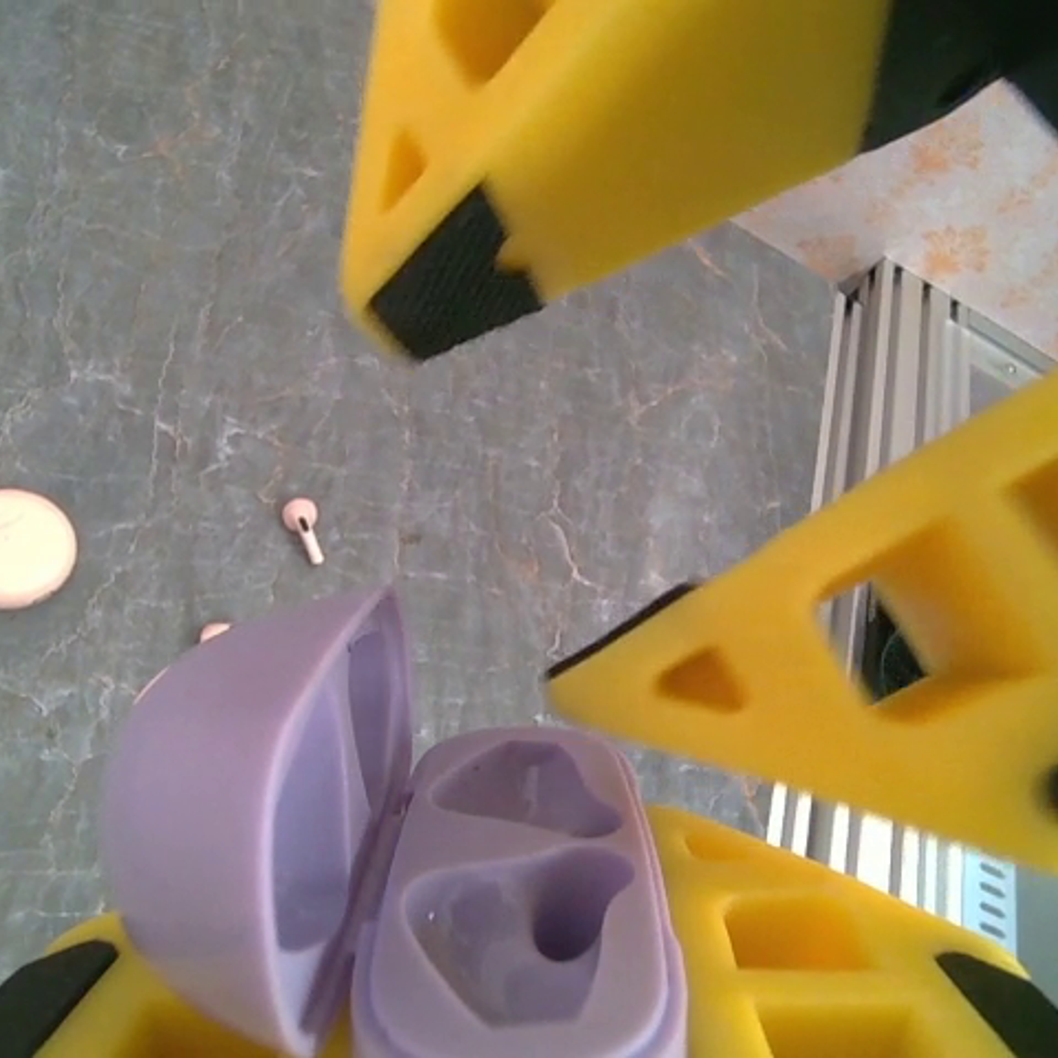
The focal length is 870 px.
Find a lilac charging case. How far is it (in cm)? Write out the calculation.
Pixel: (477, 882)
Edges: (102, 824), (644, 824)
Apparent size = 644 − 102 = 542 px
True size ≈ 4.0 cm
Depth = focal length × true size ÷ apparent size = 870 × 4.0 ÷ 542 = 6.4 cm
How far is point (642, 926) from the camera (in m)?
0.059
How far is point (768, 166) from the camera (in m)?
0.092
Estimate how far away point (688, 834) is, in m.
0.079
